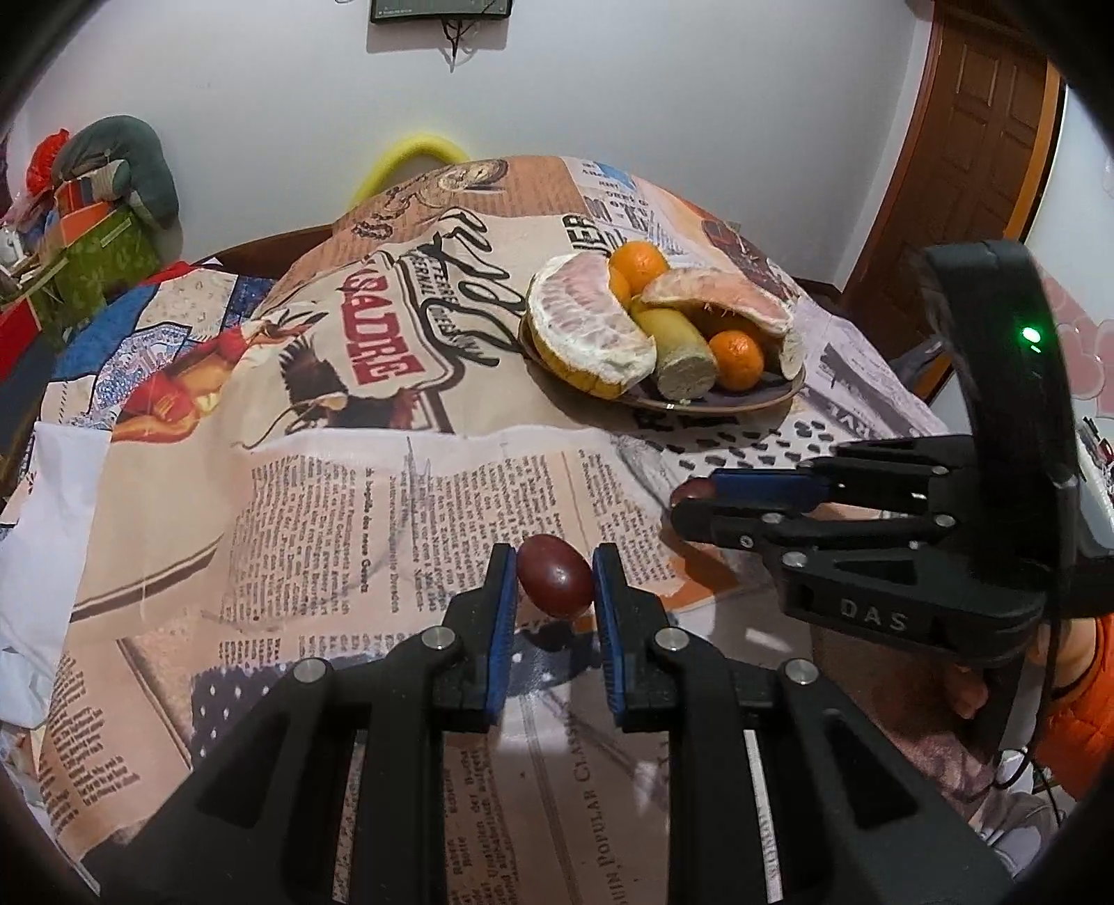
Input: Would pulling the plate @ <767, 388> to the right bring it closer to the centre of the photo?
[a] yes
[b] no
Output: b
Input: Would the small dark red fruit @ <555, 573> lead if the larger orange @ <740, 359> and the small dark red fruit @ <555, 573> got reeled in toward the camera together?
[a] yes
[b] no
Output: a
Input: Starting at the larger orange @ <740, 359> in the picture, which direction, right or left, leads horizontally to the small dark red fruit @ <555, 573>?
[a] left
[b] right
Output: a
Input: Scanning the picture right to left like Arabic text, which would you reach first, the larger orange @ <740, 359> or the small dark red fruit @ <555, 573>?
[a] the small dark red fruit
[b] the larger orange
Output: b
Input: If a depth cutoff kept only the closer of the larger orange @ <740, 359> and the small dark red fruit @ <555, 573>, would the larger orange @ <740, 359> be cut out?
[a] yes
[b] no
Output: a
